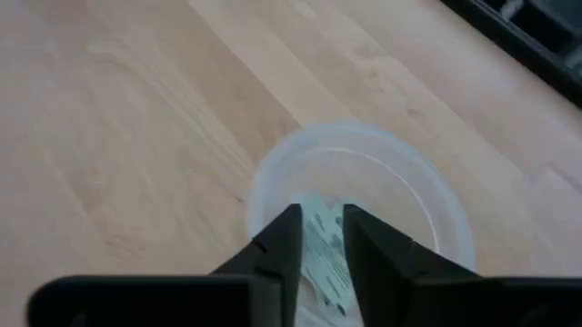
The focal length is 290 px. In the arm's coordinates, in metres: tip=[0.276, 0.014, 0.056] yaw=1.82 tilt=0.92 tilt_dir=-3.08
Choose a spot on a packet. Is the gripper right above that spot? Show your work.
Packet: at (325, 247)
Spot straight below the gripper: (279, 259)
Offset right in the image: about 0.024 m
Offset up in the image: about 0.006 m
Image right, in the arm's axes = (cos(yaw), sin(yaw)) = (cos(1.82), sin(1.82)) = (-0.247, 0.969)
Image up, in the arm's axes = (-sin(yaw), cos(yaw)) = (-0.969, -0.247)
Move = offset right * image right + offset up * image up = 0.024 * (-0.247, 0.969) + 0.006 * (-0.969, -0.247) = (-0.012, 0.022) m
New position = tip + move = (0.276, 0.014) + (-0.012, 0.022) = (0.264, 0.036) m
Distance to move = sqrt((-0.012)^2 + 0.022^2) = 0.025 m
Lined up (within 0.02 m)? 0.025 >= 0.02, so no
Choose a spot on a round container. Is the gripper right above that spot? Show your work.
Round container: at (365, 155)
Spot straight below the gripper: (279, 259)
Offset right in the image: about 0.062 m
Offset up in the image: about 0.079 m
Image right, in the arm's axes = (cos(yaw), sin(yaw)) = (cos(1.82), sin(1.82)) = (-0.247, 0.969)
Image up, in the arm's axes = (-sin(yaw), cos(yaw)) = (-0.969, -0.247)
Move = offset right * image right + offset up * image up = 0.062 * (-0.247, 0.969) + 0.079 * (-0.969, -0.247) = (-0.092, 0.041) m
New position = tip + move = (0.276, 0.014) + (-0.092, 0.041) = (0.184, 0.055) m
Distance to move = sqrt((-0.092)^2 + 0.041^2) = 0.101 m
Lined up (within 0.02 m)? 0.101 >= 0.02, so no
